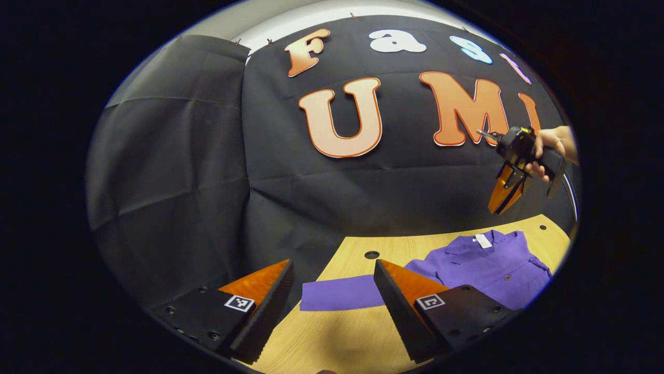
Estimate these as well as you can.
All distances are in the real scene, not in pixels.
Input: Quick check: how far is the spot at (233,107) from the spot at (296,112)? Roughly is fine. Spell it out.
Output: Thirty-four centimetres
Input: What's the z-distance of the spot at (233,107) from the camera? Roughly is fine. Spell it out.
Output: Sixty centimetres
Input: distance from the spot at (248,89) to the spot at (214,212)? Roughly is fine. Spell it out.
Output: Sixty-nine centimetres
Input: What's the camera's distance to the spot at (214,212)? Roughly is fine. Spell it out.
Output: Fifty-five centimetres
